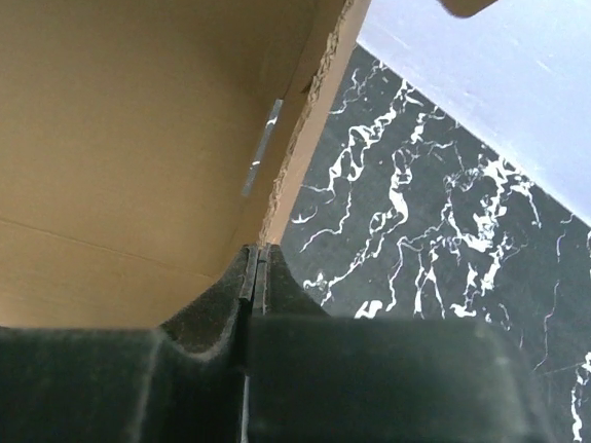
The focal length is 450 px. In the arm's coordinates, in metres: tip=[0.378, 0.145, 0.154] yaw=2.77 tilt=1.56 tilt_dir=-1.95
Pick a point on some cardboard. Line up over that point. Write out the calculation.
Cardboard: pixel (68, 75)
Spot straight below the gripper: (178, 378)
Error right in the picture: about -0.087 m
Error up in the picture: about 0.102 m
Picture right, in the arm's axes = (cos(yaw), sin(yaw)) = (cos(2.77), sin(2.77)) = (-0.932, 0.363)
Picture up, in the arm's axes = (-sin(yaw), cos(yaw)) = (-0.363, -0.932)
Move = error right * picture right + error up * picture up = -0.087 * (-0.932, 0.363) + 0.102 * (-0.363, -0.932) = (0.044, -0.127) m
New position = tip + move = (0.378, 0.145) + (0.044, -0.127) = (0.422, 0.018) m
Length of the move = sqrt(0.044^2 + (-0.127)^2) = 0.134 m
Already lined up (within 0.02 m)? 0.134 >= 0.02, so no
